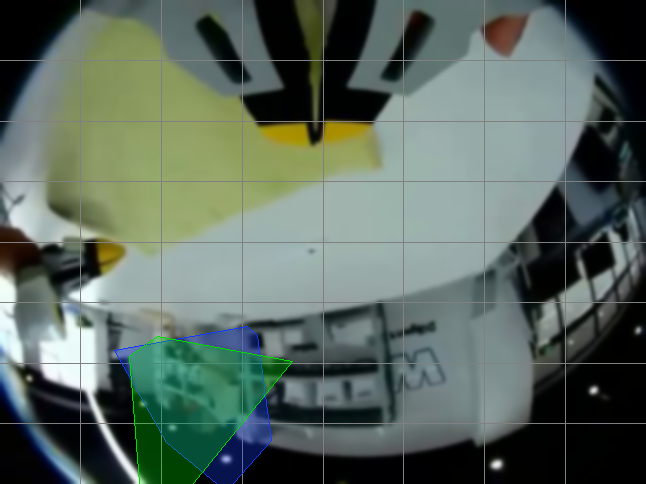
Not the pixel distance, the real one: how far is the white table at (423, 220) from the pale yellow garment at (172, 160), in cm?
31.1 centimetres.
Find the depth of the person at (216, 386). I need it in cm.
108.3 centimetres.
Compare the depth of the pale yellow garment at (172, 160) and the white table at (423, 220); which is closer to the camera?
The pale yellow garment.
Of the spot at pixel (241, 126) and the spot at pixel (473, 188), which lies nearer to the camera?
The spot at pixel (241, 126).
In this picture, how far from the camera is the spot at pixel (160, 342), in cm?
313.8 centimetres.
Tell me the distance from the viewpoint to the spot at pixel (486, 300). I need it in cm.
141.9 centimetres.
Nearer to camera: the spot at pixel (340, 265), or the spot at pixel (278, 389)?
The spot at pixel (340, 265).
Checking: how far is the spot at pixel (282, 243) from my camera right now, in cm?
30.2 centimetres.
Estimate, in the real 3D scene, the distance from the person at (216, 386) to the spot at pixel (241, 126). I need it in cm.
155.3 centimetres.
